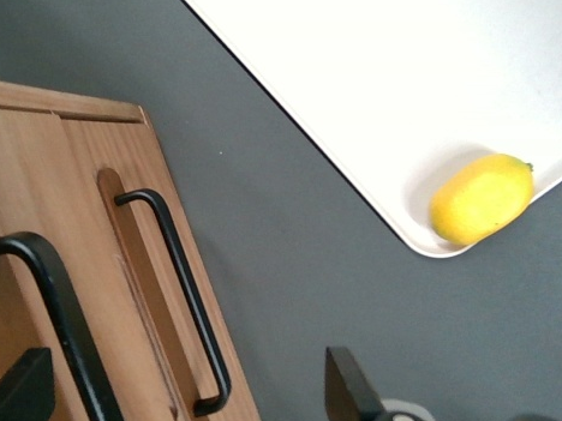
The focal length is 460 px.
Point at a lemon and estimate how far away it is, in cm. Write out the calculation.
Position in the image: (484, 197)
Opposite edges: (434, 229), (530, 166)
Size in pixels = sqrt((530 - 434)**2 + (229 - 166)**2) = 115 px
Actual size ~ 8.2 cm
Depth = focal length * actual size / size in pixels = 460 * 8.2 / 115 = 32.8 cm
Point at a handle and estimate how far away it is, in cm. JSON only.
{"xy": [209, 406], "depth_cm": 32.9}
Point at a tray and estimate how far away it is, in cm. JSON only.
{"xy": [419, 37], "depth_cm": 37.7}
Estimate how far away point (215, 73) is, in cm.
42.6
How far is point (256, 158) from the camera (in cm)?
42.8
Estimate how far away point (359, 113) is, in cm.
39.7
